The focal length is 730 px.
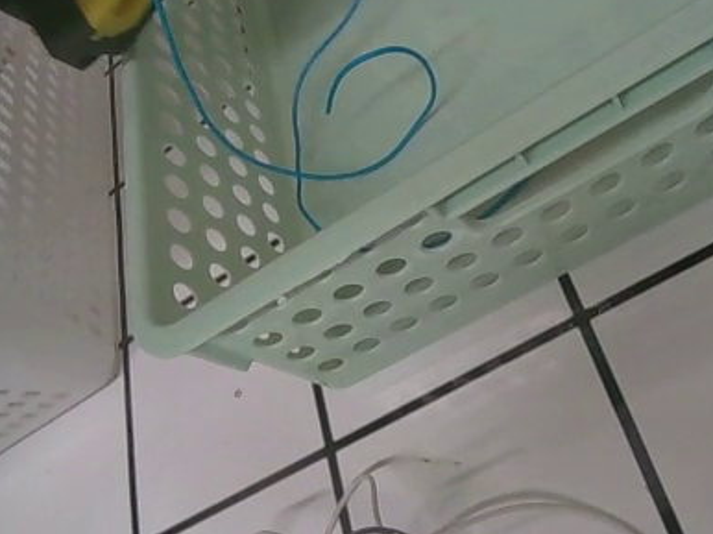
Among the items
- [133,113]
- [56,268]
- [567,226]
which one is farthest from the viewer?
[56,268]

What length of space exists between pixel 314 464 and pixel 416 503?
46mm

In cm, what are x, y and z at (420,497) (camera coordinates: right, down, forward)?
(2.0, 7.4, 22.7)

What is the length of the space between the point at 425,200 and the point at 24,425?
26.3 centimetres

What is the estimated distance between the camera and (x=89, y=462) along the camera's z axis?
1.091 ft

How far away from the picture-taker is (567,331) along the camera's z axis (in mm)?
220

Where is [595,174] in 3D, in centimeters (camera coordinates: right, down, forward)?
(6.0, -2.3, 18.2)

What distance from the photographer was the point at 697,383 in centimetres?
19.0

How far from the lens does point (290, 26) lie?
14.59 inches

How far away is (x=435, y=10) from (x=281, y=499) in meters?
0.208

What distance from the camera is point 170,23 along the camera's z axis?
0.307 meters

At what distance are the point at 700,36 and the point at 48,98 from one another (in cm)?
32.6

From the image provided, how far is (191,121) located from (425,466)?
15.1 centimetres

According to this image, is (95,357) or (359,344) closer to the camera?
(359,344)

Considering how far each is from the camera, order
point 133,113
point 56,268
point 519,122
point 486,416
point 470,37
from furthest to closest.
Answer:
point 56,268, point 470,37, point 133,113, point 486,416, point 519,122

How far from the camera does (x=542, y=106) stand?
156 millimetres

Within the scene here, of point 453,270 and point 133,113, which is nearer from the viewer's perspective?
point 453,270

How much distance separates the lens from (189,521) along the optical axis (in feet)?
0.926

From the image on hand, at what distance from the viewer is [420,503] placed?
0.741 feet

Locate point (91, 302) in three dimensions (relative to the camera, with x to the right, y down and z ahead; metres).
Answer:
(-0.118, 0.017, 0.344)

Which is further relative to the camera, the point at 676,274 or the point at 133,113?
the point at 133,113

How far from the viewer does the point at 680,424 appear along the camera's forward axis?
18.8cm

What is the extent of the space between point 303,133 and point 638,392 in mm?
192
